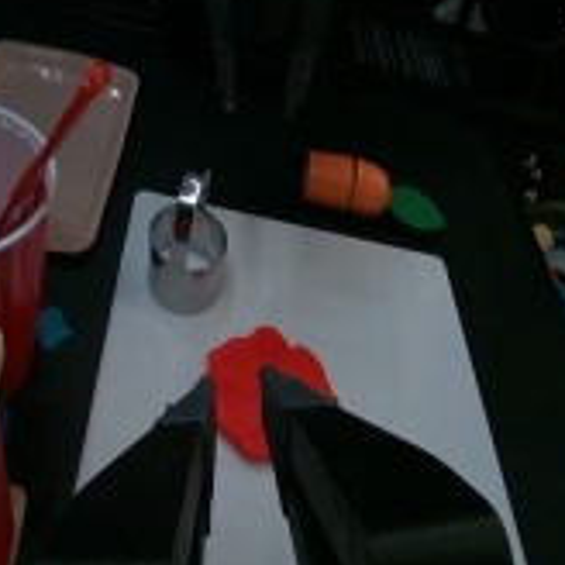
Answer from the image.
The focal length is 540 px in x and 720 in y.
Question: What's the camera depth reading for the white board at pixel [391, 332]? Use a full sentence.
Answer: The distance from the camera to the white board at pixel [391, 332] is 16.2 inches.

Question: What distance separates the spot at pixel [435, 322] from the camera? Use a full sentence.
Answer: From the lens, the spot at pixel [435, 322] is about 16.9 inches away.

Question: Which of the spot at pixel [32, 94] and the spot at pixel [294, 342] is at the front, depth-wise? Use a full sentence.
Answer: Of the spot at pixel [294, 342] and the spot at pixel [32, 94], the one nearer the lens is the spot at pixel [294, 342].

